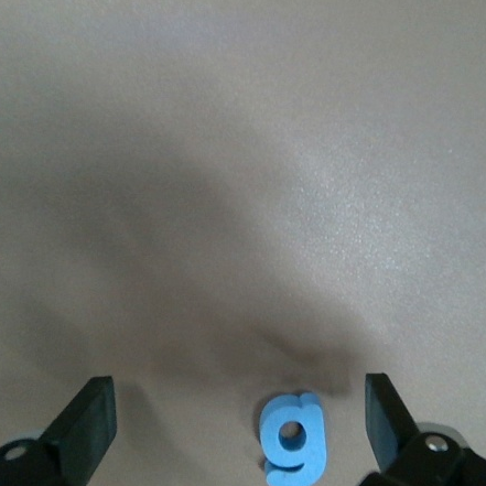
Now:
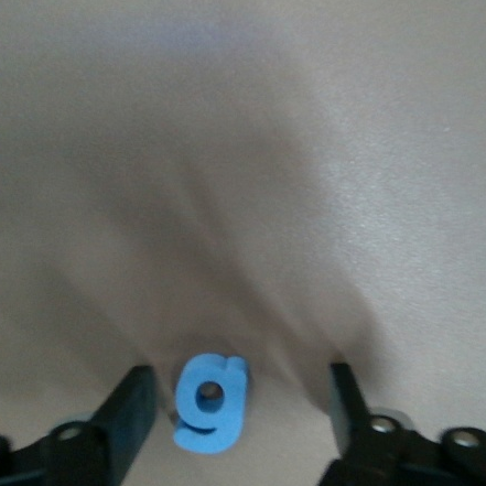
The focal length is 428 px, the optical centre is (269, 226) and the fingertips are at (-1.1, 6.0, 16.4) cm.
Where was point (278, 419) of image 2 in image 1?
[356, 442]
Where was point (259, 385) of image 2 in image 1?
[332, 414]
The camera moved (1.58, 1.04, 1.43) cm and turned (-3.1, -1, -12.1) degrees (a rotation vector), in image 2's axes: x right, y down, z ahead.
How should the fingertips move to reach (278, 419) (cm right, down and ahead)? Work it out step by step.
Match in image 1: (356, 442)
Lens distortion: small
With the camera's turn undone = (356, 442) rotated by (3.1, 1, 12.1) degrees = (318, 428)
Parallax in x = 318 - 278 = 40 px
Pixels from centre = 318 - 269 = 49 px
Depth = (focal length · move right - pixels from centre · move ahead) / parallax = (428 · 1.58 - 49 · 1.43) / 40 = (676.24 - 70.07) / 40 = 606.17 / 40 = 15.2 cm
Right of the camera = (x - centre x) · depth / focal length = (278 - 269) · 15.2 / 428 = 0.3 cm
Down from the camera = (y - centre y) · depth / focal length = (419 - 226) · 15.2 / 428 = 6.9 cm
From the fingertips = (right, down, depth) - fingertips = (0.3, 6.9, 15.2) - (-1.1, 6.0, 16.4) = (1.4, 0.9, -1.2) cm
Between the fingers? yes
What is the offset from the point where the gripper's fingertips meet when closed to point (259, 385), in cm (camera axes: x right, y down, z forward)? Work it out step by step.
Match in image 1: (332, 414)
Lens distortion: small
With the camera's turn undone = (332, 414) rotated by (3.1, 1, 12.1) degrees = (300, 397)
Parallax in x = 300 - 259 = 41 px
Pixels from centre = 300 - 269 = 31 px
Depth = (focal length · move right - pixels from centre · move ahead) / parallax = (428 · 1.58 - 31 · 1.43) / 41 = (676.24 - 44.33) / 41 = 631.91 / 41 = 15.4 cm
Right of the camera = (x - centre x) · depth / focal length = (259 - 269) · 15.4 / 428 = -0.4 cm
Down from the camera = (y - centre y) · depth / focal length = (385 - 226) · 15.4 / 428 = 5.7 cm
From the fingertips = (right, down, depth) - fingertips = (-0.4, 5.7, 15.4) - (-1.1, 6.0, 16.4) = (0.7, -0.3, -1.0) cm
Between the fingers? yes
